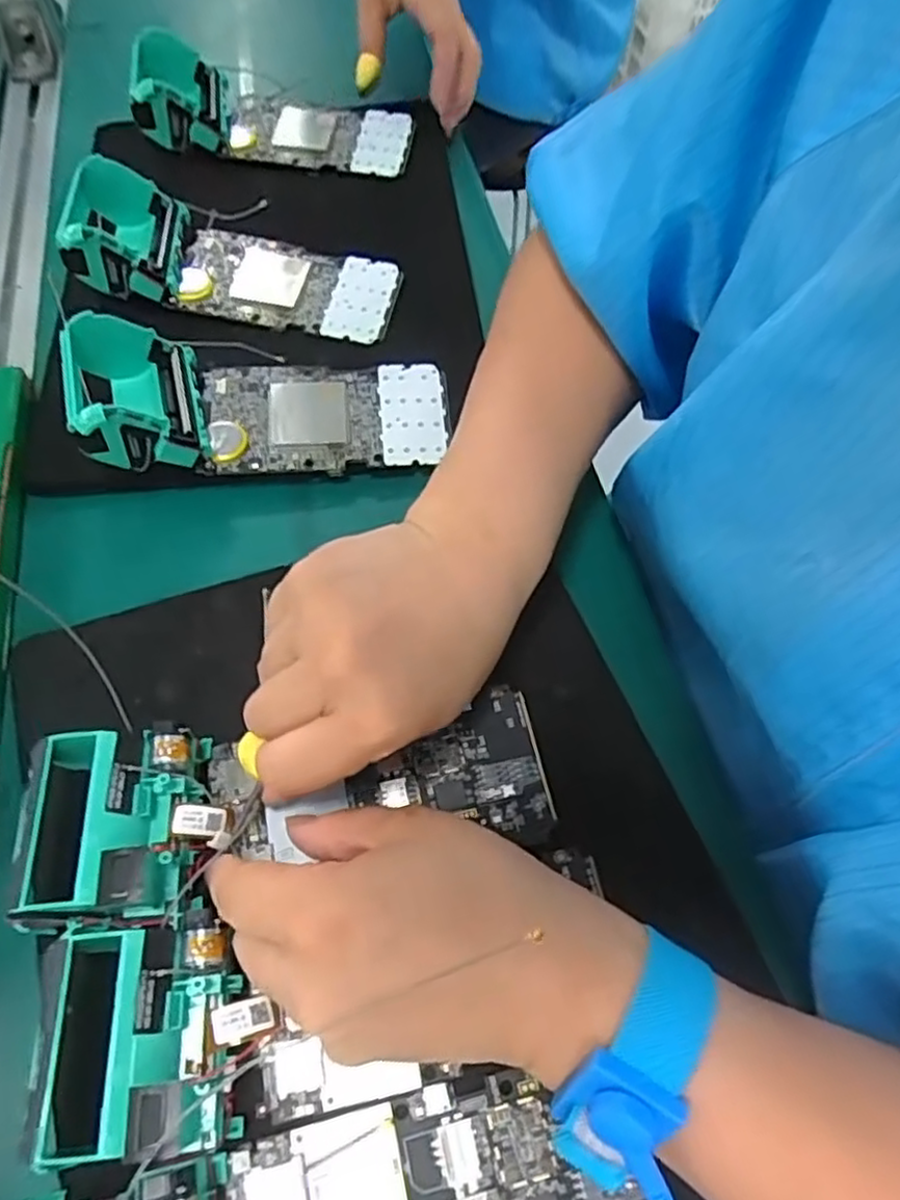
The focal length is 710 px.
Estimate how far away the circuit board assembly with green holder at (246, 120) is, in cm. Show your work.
Edge pixels: (128, 79), (406, 168)
Physical size ≈ 20.2 cm
Size in pixels = √((406 − 128)² + (168 − 79)²) = 292 px
Depth = focal length × physical size ÷ size in pixels = 710 × 20.2 ÷ 292 = 49.1 cm
